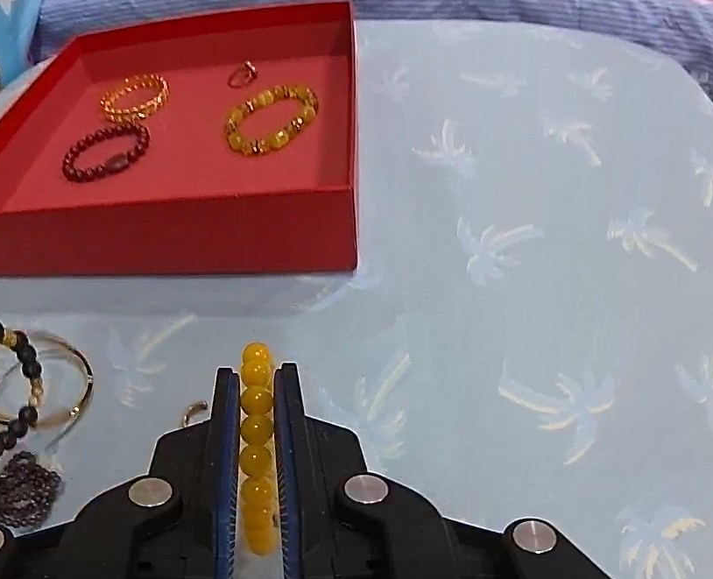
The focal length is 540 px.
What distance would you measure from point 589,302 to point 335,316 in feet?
0.399

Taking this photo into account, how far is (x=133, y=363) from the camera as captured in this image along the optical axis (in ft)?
0.760

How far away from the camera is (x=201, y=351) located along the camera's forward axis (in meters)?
0.235

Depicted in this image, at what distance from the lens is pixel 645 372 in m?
0.217

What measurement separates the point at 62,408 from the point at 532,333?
213 millimetres

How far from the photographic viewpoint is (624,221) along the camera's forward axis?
0.276 meters

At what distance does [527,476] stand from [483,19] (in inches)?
17.50

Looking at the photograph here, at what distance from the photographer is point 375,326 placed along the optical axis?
241 mm

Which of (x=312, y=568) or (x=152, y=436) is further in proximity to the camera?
(x=152, y=436)

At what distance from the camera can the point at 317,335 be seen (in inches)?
9.45

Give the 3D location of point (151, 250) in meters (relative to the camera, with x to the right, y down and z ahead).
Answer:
(-0.098, -0.018, 0.246)

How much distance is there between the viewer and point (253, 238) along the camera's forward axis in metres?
0.240

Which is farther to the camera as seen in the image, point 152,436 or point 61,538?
point 152,436

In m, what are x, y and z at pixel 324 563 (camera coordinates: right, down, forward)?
(-0.003, 0.039, 0.070)

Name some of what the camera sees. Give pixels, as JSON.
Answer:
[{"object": "thin gold bangle", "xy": [69, 391]}]

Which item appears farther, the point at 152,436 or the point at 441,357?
the point at 441,357

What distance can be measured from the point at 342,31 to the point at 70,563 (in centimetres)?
41.4

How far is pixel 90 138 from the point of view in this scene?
13.65 inches
